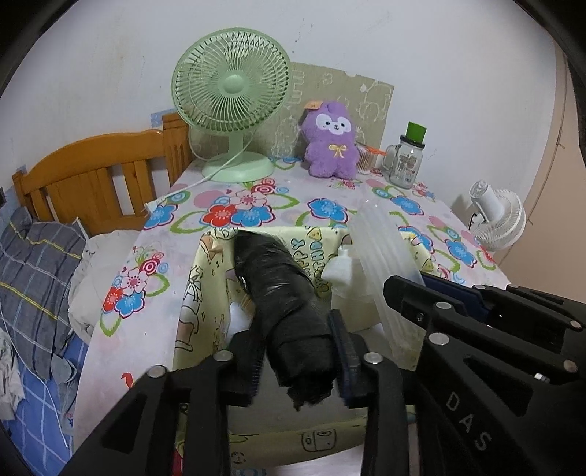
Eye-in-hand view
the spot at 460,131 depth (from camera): 22 inches
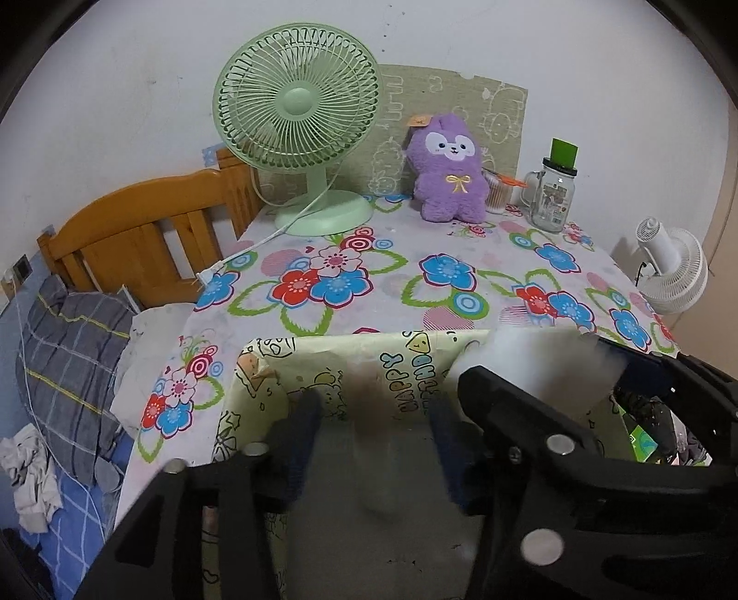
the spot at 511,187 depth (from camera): 18 inches
